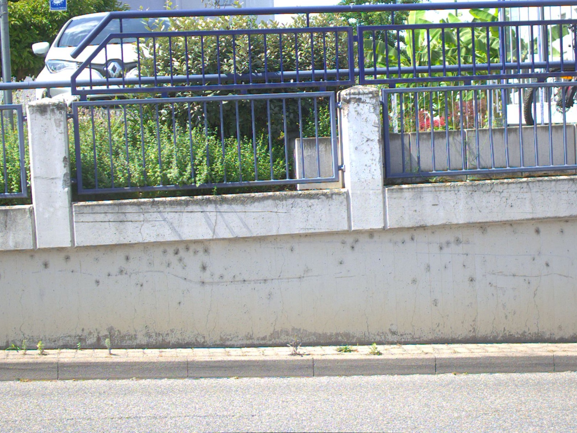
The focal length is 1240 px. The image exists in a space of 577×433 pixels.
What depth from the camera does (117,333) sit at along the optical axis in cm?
1007

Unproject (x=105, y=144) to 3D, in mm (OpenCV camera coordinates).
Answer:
(-1525, -594, 10294)

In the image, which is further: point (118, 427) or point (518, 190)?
point (518, 190)

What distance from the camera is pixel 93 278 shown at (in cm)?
1004

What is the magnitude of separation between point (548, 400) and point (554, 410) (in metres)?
0.43

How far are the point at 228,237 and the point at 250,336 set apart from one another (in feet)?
2.84

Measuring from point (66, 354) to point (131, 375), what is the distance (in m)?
0.71

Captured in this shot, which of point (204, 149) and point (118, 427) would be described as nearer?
point (118, 427)

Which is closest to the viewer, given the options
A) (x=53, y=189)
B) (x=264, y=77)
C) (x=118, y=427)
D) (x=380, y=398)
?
(x=118, y=427)

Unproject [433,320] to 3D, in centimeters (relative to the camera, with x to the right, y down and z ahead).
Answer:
(122, 87, 1044)

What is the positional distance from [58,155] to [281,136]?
2022 mm

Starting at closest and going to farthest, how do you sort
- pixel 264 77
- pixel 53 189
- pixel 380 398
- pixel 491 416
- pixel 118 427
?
pixel 118 427
pixel 491 416
pixel 380 398
pixel 53 189
pixel 264 77

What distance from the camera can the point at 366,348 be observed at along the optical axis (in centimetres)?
1033

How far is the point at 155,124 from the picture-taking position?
443 inches

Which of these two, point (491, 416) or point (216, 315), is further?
point (216, 315)

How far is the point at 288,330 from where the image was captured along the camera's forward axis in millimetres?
10269

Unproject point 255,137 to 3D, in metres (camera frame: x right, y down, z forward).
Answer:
(-0.30, -0.71, 11.16)

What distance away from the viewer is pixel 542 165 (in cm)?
1075

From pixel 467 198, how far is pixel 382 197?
733 millimetres

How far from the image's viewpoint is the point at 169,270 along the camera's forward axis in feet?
33.2

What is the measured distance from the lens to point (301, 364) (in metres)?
9.85

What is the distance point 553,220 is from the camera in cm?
1040

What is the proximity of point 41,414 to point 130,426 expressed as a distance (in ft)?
2.59
